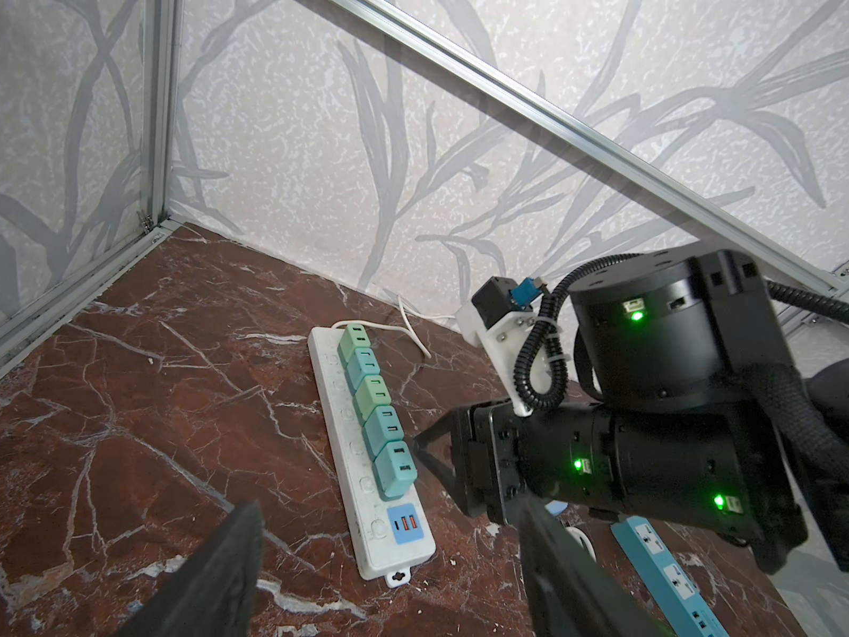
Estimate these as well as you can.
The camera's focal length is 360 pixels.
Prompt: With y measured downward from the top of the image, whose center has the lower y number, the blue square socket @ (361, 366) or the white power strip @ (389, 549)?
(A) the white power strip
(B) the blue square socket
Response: (B)

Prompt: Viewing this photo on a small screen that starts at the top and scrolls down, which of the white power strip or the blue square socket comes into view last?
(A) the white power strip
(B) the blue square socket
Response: (A)

